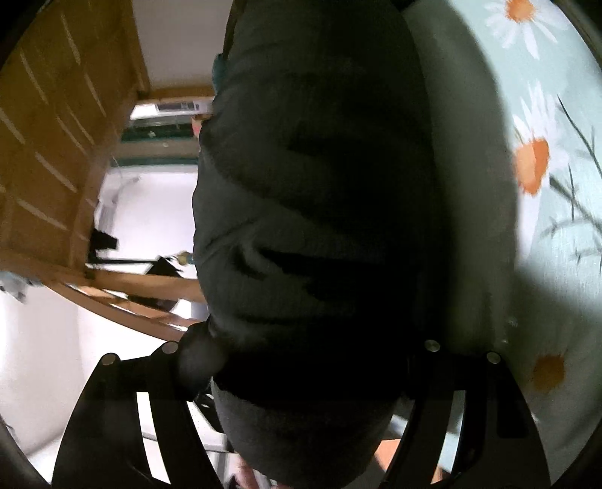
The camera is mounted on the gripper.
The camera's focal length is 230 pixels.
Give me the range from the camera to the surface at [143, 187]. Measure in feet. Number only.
6.7
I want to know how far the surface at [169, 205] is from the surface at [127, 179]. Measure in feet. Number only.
2.4
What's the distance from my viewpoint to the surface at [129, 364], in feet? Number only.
0.2
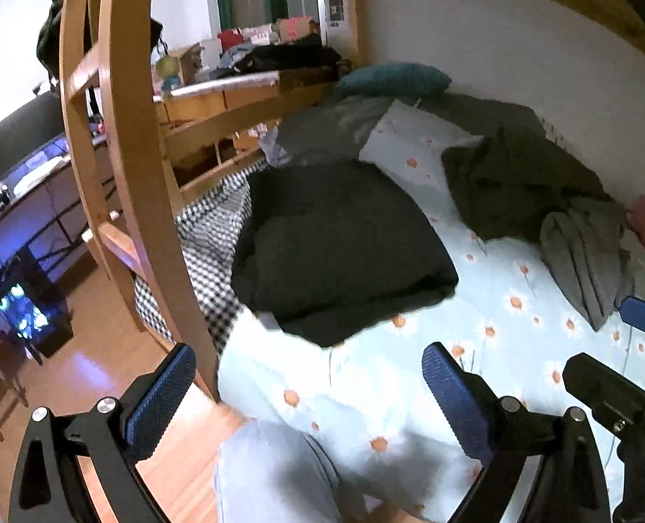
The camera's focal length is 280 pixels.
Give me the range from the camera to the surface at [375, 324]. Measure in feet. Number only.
1.3
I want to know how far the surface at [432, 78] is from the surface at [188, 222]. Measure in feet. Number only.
2.9
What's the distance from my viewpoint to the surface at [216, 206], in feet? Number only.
2.2
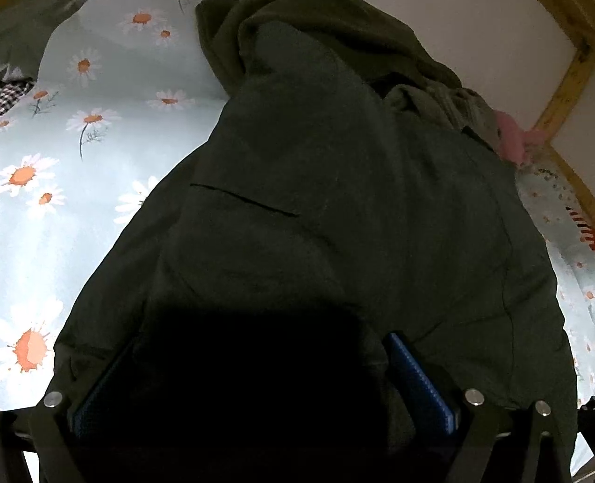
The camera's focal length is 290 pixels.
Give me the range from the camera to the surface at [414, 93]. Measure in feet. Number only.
0.9
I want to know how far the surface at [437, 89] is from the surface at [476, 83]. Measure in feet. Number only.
3.1
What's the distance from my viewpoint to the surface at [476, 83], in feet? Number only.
2.9
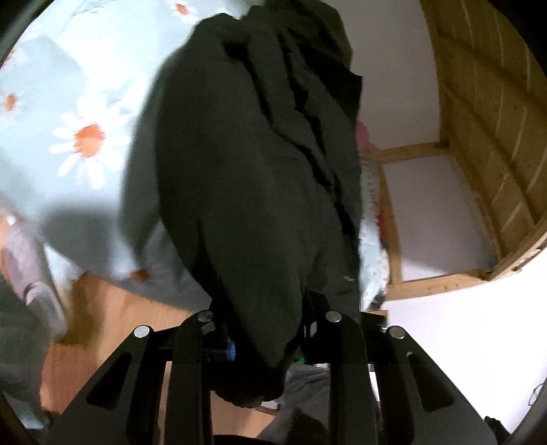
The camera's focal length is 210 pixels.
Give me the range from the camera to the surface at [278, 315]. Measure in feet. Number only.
0.3
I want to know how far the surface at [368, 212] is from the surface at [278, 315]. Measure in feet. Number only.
3.6
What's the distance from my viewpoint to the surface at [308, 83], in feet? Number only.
0.6
